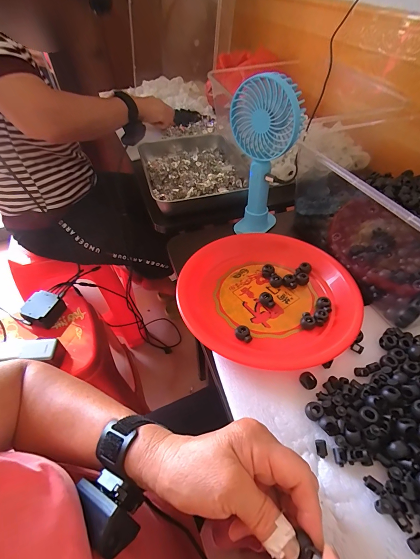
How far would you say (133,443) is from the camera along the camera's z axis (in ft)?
0.80

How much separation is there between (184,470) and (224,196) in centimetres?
41.6

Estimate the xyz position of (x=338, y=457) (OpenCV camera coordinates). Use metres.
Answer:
(0.116, 0.161, 0.258)

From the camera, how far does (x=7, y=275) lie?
1.55 m

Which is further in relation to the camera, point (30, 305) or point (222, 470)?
point (30, 305)

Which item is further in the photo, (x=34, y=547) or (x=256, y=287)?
(x=256, y=287)

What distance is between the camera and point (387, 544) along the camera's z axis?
8.78 inches

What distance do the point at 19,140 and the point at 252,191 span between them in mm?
502

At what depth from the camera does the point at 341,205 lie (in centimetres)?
46.1

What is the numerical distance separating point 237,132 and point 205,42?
2.681ft

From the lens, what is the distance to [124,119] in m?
0.61

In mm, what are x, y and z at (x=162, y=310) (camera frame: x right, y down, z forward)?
(-208, 137, 1261)

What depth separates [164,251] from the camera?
0.77 m

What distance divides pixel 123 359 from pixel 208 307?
0.85m

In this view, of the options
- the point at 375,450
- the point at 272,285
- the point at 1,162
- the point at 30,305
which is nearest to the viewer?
the point at 375,450

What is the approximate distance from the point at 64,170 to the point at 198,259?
500 millimetres

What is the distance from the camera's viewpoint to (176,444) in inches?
9.28

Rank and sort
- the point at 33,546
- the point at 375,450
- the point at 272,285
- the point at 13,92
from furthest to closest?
the point at 13,92
the point at 272,285
the point at 375,450
the point at 33,546

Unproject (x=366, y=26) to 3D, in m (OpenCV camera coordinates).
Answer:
(0.309, -0.499, 0.565)

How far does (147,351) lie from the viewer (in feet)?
3.75

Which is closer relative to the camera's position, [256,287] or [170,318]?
[256,287]

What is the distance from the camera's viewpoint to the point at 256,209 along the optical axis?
48.0 centimetres

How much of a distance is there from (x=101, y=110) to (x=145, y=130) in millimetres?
149
